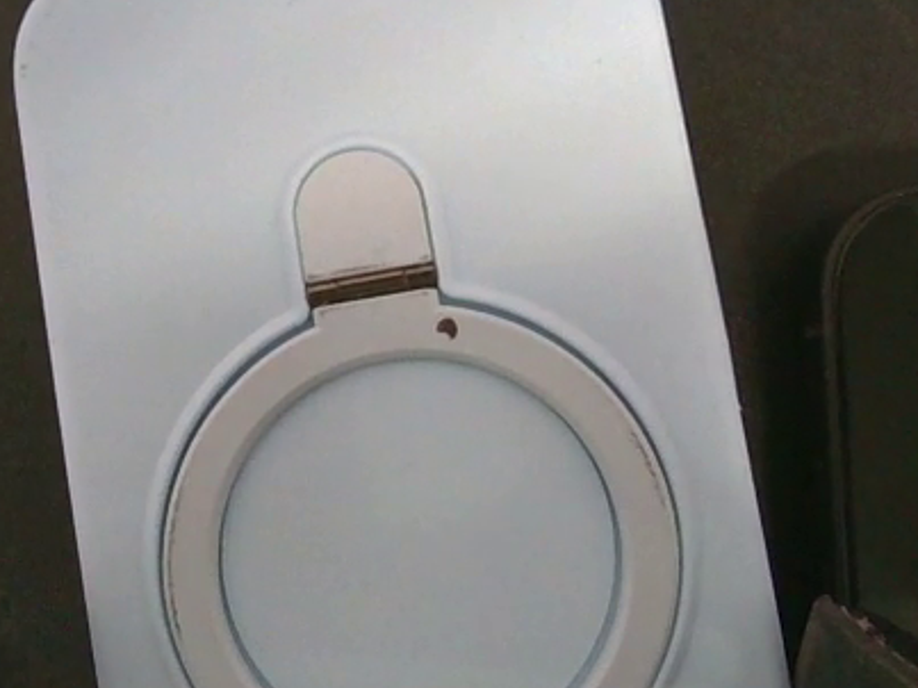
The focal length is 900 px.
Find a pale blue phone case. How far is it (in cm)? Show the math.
Location: (402, 203)
Edges: (71, 484), (731, 369)
Span in pixels = √((731 − 71)² + (484 − 369)²) = 670 px
Real span ≈ 7.5 cm
Depth = focal length × real span / span in pixels = 900 × 7.5 / 670 = 10.1 cm
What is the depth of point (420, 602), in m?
0.098
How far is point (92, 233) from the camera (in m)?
0.102
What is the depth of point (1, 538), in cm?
11.0
